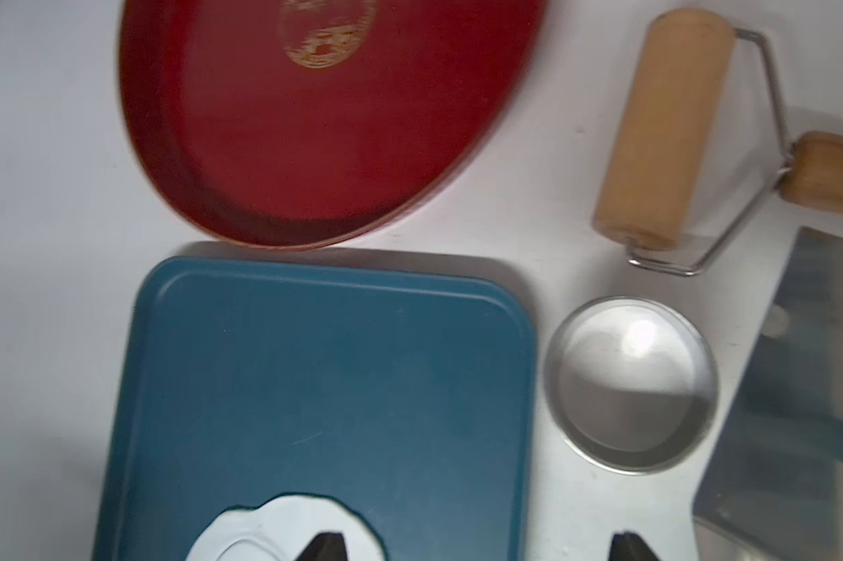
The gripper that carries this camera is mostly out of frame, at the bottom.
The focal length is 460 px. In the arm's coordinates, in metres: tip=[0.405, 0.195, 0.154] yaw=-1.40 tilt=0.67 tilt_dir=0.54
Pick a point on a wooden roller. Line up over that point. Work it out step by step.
Wooden roller: pixel (660, 126)
Going straight down, the gripper lands at: (556, 448)
Gap right in the picture ≈ 0.051 m
Gap up in the picture ≈ 0.133 m
Picture right, in the arm's axes = (cos(yaw), sin(yaw)) = (cos(-1.40), sin(-1.40)) = (0.170, -0.985)
Picture up, in the arm's axes = (-sin(yaw), cos(yaw)) = (0.985, 0.170)
Move = gap right · picture right + gap up · picture up = 0.051 · (0.170, -0.985) + 0.133 · (0.985, 0.170) = (0.140, -0.028) m
New position = tip + move = (0.405, 0.195) + (0.140, -0.028) = (0.545, 0.167) m
Length of the move = √(0.140² + (-0.028)²) = 0.143 m
Already lined up (within 0.02 m)? 0.143 ≥ 0.02, so no
